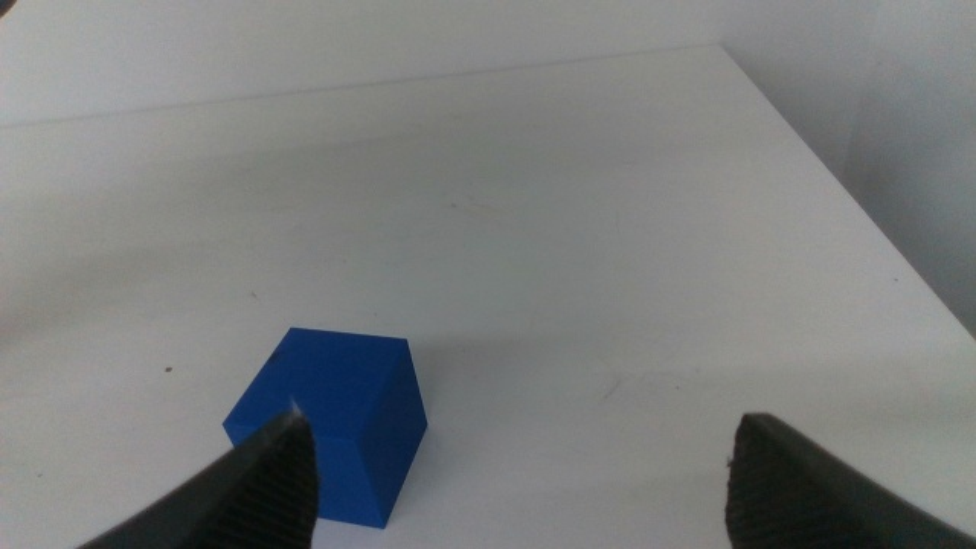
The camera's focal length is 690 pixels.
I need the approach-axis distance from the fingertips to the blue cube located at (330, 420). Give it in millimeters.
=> Still 96 mm.
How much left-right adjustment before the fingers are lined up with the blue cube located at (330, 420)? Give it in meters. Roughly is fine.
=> About 0.06 m left.
